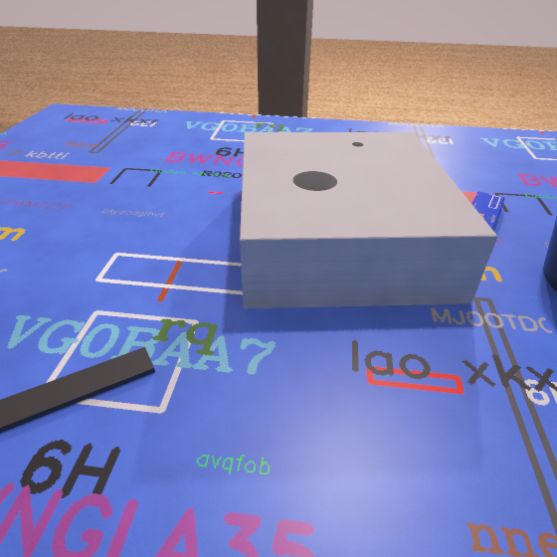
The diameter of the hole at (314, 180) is 3.0 cm.
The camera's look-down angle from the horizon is 38 deg.
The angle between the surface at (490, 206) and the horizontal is 0 deg.
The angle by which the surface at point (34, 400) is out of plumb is 90 deg.
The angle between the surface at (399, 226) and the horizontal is 0 deg.
